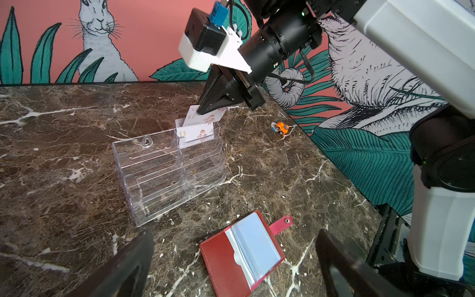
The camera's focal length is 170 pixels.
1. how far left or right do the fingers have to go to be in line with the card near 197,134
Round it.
left 0.08 meters
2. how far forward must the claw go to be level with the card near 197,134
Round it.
about 0.26 meters
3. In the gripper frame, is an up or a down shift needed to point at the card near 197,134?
down
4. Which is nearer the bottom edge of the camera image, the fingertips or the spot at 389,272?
the spot at 389,272
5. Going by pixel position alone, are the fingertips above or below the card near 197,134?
below
